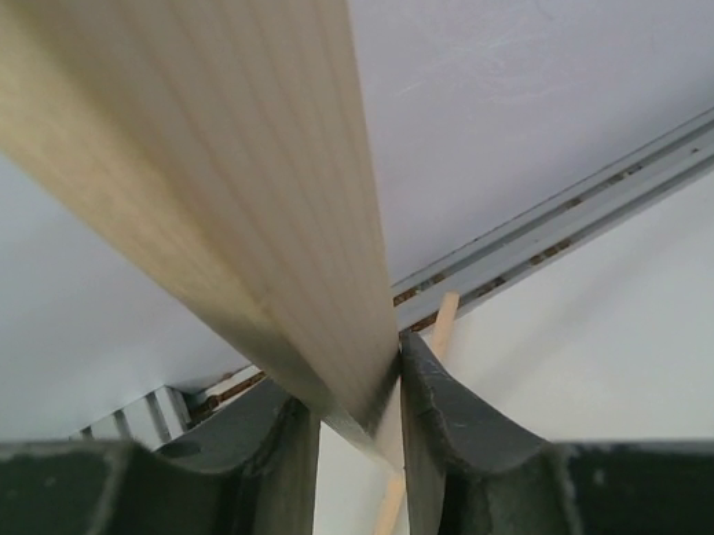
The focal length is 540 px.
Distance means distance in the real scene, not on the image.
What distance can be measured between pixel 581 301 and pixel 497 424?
0.388 m

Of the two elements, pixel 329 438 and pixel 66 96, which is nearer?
pixel 66 96

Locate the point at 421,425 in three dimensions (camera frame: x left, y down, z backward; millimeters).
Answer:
(-11, 27, -89)

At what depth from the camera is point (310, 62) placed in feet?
0.206

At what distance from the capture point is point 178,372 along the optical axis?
44.7 centimetres

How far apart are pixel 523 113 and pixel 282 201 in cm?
34.2

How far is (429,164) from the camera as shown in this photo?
0.362 m

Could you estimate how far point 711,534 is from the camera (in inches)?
1.17

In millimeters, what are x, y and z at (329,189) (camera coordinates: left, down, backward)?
(4, -11, -75)

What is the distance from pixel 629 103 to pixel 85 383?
471mm

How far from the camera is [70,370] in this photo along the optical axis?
14.33 inches

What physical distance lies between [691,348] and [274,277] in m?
0.445

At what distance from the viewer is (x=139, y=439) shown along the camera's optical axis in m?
0.441

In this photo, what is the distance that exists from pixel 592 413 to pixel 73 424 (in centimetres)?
41.3

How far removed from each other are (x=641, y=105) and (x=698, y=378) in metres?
0.225

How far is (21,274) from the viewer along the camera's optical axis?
0.266m

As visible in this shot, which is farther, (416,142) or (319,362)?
(416,142)

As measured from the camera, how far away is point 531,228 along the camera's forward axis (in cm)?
50.2

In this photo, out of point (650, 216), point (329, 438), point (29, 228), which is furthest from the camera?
point (650, 216)

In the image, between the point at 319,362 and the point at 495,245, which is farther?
the point at 495,245

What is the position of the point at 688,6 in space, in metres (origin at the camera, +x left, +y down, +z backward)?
(-0.218, -0.172, -0.346)

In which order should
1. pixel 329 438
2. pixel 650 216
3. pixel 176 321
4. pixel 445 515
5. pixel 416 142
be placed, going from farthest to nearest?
pixel 650 216 → pixel 329 438 → pixel 176 321 → pixel 416 142 → pixel 445 515

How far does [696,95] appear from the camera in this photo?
47.8cm
